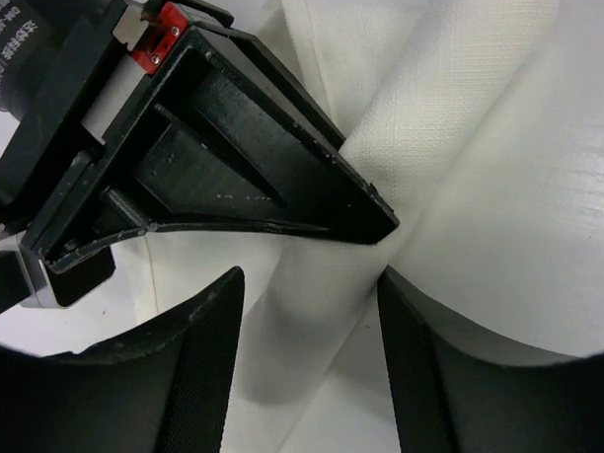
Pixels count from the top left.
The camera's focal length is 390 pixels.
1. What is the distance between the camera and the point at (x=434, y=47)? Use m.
0.12 m.
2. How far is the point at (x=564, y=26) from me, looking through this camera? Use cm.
12 cm.
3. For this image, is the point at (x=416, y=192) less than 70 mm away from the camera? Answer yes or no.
No.
